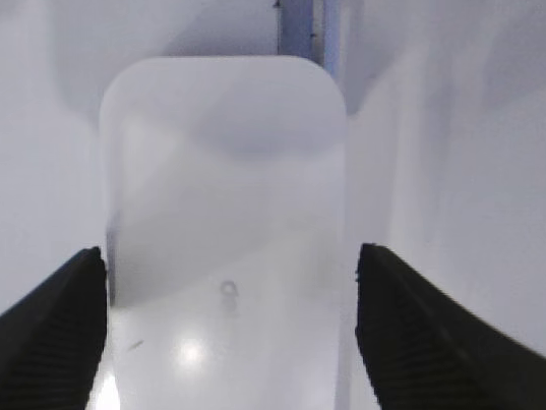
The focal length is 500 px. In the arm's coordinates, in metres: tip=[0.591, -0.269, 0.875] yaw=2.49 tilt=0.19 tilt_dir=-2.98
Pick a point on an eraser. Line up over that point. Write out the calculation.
Eraser: pixel (224, 183)
Where the gripper would land: (224, 255)
Offset right in the image ≈ 0.000 m
Offset up in the image ≈ 0.019 m
Image right, in the arm's axes = (cos(yaw), sin(yaw)) = (cos(2.49), sin(2.49)) = (-0.795, 0.606)
Image up, in the arm's axes = (-sin(yaw), cos(yaw)) = (-0.606, -0.795)
Move = offset right × image right + offset up × image up = 0.000 × (-0.795, 0.606) + 0.019 × (-0.606, -0.795) = (-0.012, -0.015) m
New position = tip + move = (0.591, -0.269) + (-0.012, -0.015) = (0.579, -0.284) m
Length of the move = √((-0.012)² + (-0.015)²) = 0.019 m
Lined up before moving (within 0.02 m)? 0.019 < 0.02, so yes
